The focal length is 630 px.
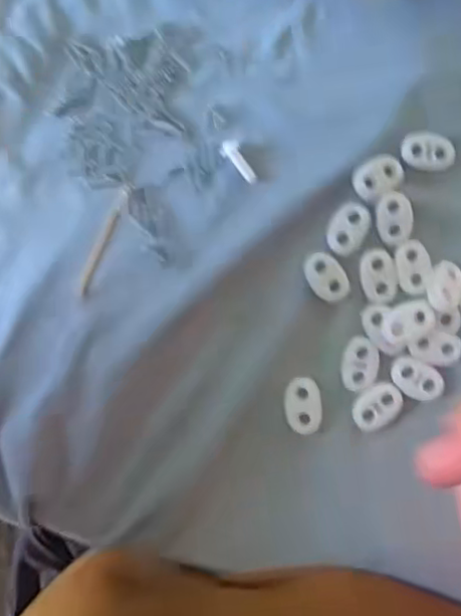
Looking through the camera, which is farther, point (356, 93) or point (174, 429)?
point (174, 429)

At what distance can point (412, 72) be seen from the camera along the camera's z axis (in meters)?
0.248

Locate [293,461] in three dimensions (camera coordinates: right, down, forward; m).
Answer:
(0.027, 0.061, 0.279)

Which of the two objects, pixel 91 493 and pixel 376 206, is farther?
pixel 91 493

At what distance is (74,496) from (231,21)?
0.212 meters

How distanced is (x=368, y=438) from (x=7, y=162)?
19.3 centimetres

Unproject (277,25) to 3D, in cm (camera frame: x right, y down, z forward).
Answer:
(2.0, -12.4, 25.4)

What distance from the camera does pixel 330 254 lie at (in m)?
0.264

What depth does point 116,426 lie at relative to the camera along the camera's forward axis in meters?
0.282

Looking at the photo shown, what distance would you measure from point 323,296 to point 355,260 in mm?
20

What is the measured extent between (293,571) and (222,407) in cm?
7.4

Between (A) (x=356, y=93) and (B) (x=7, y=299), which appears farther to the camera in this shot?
(B) (x=7, y=299)

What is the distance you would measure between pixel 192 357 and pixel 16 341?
7.5 cm

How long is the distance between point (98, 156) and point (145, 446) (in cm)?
12.4

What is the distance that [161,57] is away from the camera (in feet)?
0.850

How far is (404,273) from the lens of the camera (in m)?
0.263

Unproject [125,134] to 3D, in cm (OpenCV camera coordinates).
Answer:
(-4.6, -7.6, 26.6)

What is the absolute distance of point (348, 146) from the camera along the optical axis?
0.844ft

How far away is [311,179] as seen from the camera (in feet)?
0.858

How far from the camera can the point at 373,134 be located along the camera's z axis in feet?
0.836

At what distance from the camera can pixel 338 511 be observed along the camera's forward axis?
28.0cm
